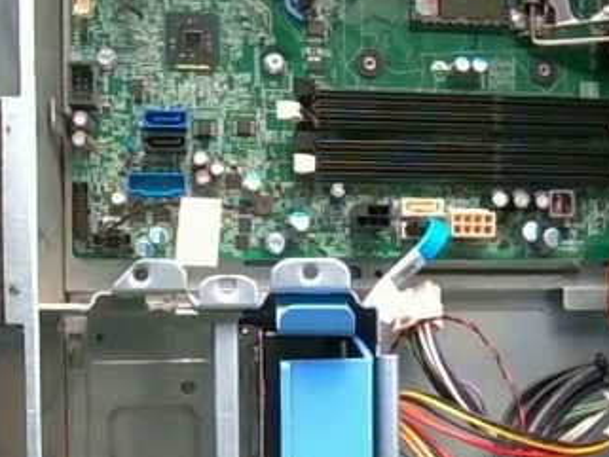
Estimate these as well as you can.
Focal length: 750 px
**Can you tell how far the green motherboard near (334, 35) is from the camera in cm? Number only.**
31.6

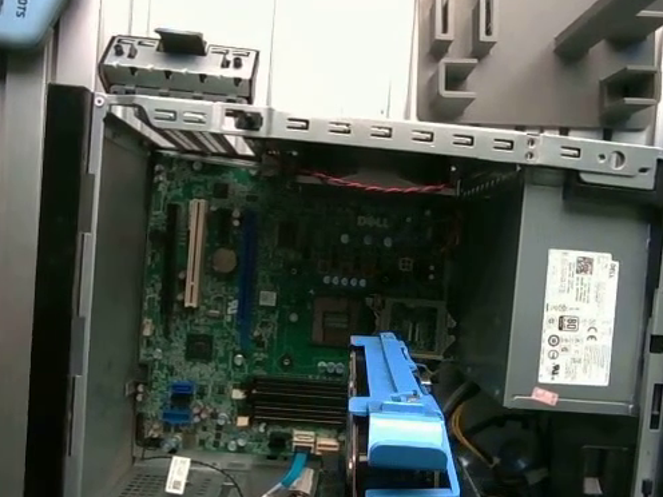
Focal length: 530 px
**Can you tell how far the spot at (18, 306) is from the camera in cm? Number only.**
44.7

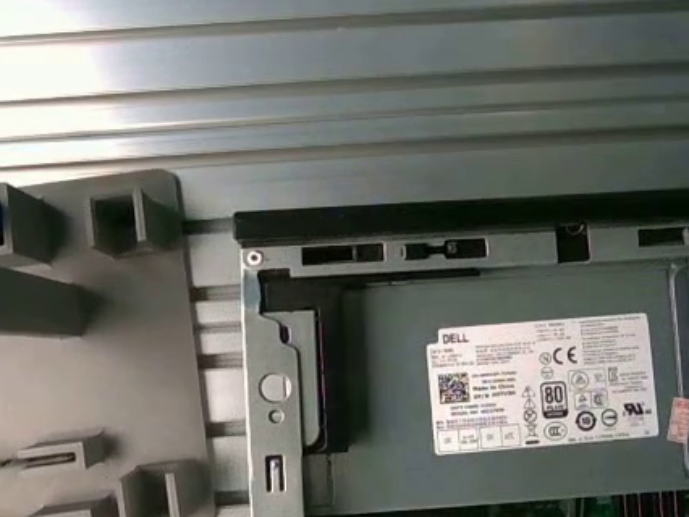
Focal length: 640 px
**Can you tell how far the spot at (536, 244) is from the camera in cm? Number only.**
21.0

